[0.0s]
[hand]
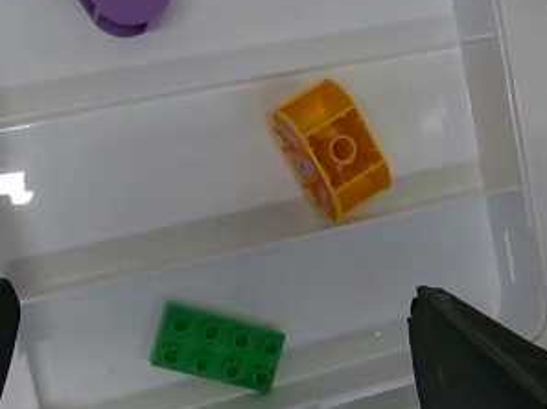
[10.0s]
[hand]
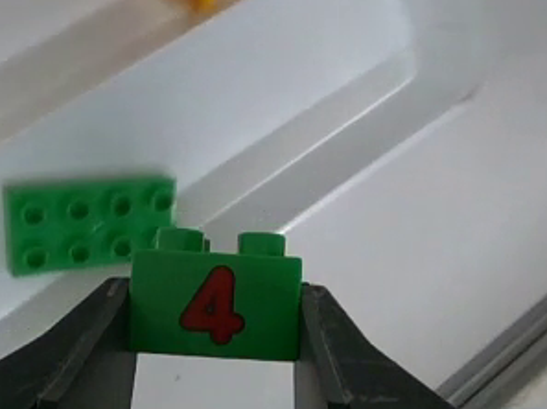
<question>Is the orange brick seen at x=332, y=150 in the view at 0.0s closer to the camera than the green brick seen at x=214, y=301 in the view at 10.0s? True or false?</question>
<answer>False.</answer>
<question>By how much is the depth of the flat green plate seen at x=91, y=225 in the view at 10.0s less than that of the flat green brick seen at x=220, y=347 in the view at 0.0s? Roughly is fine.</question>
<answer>4 inches.</answer>
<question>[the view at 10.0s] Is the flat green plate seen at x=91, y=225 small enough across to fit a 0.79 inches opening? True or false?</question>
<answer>False.</answer>
